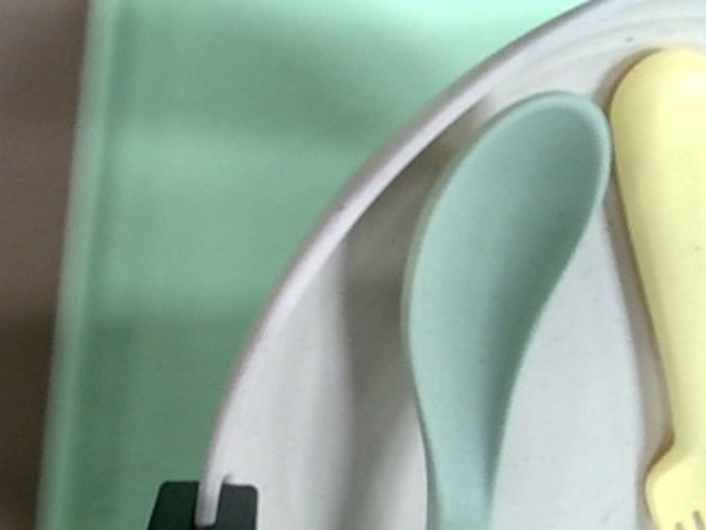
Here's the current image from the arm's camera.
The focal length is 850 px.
Pixel (x=391, y=31) — depth?
256 mm

Which is further into the scene, pixel (x=264, y=64) or pixel (x=545, y=97)?
pixel (x=264, y=64)

distance from camera to pixel (x=153, y=528)?
141 mm

How much distance separates the camera from pixel (x=672, y=302)?
187 mm

Checking: how far is pixel (x=421, y=308) from my camera right now?
154 mm

Compute the depth of pixel (x=336, y=306) in camera coordinates.
158 mm

